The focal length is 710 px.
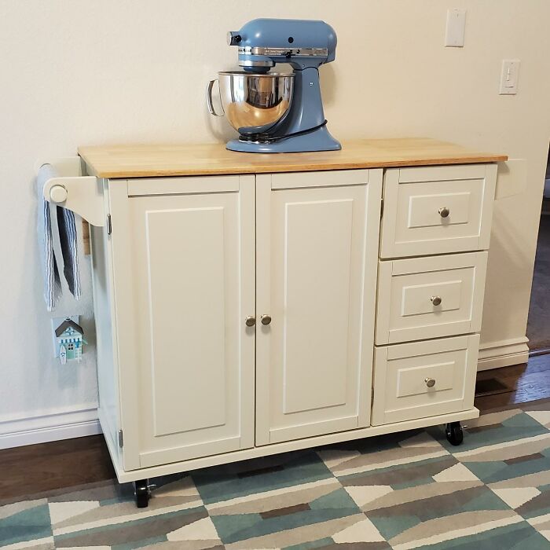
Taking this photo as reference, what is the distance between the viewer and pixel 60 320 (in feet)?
6.75

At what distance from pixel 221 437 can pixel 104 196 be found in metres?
0.69

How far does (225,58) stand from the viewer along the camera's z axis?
79.8 inches

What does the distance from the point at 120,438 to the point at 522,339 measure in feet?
5.33

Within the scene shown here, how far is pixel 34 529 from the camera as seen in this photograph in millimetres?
1716

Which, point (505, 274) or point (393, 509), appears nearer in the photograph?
point (393, 509)

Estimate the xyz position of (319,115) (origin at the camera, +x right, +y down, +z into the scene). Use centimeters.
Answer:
(12, -44, 196)

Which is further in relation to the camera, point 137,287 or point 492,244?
point 492,244

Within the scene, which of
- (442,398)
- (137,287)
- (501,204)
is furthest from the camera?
(501,204)

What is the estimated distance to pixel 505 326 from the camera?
2662mm

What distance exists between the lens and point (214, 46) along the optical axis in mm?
2010

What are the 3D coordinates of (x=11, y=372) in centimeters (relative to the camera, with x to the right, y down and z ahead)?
(-76, 28, 205)

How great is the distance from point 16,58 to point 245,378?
101 cm

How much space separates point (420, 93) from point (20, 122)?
1.22m

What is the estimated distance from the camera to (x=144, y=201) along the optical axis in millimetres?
1611

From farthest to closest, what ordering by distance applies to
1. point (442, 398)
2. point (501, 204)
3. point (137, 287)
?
point (501, 204)
point (442, 398)
point (137, 287)

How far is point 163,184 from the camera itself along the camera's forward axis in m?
1.61

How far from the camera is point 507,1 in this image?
2.31 metres

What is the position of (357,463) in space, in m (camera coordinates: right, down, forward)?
(0.23, 0.53, 2.02)

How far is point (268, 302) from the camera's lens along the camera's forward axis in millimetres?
1791

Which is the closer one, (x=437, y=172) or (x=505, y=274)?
(x=437, y=172)

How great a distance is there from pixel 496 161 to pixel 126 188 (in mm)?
987

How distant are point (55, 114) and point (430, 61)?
3.83 ft
